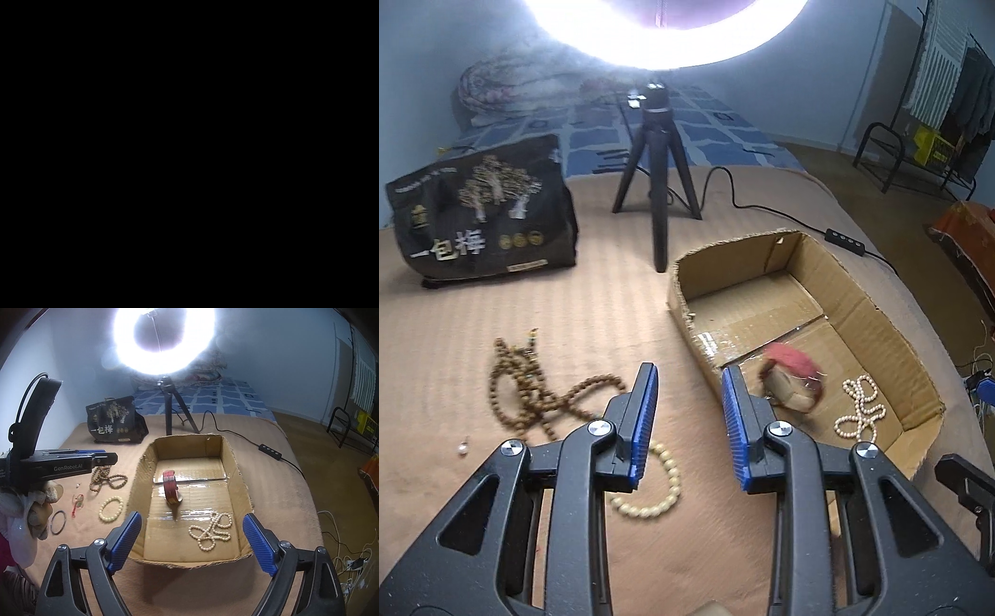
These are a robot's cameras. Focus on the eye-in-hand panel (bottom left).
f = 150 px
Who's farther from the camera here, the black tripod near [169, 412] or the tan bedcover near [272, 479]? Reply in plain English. The black tripod is deeper.
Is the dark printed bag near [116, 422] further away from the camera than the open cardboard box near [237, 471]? yep
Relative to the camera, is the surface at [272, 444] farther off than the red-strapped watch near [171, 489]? yep
